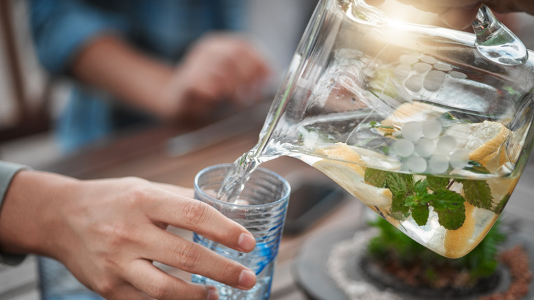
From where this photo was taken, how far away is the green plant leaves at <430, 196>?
50.5 centimetres
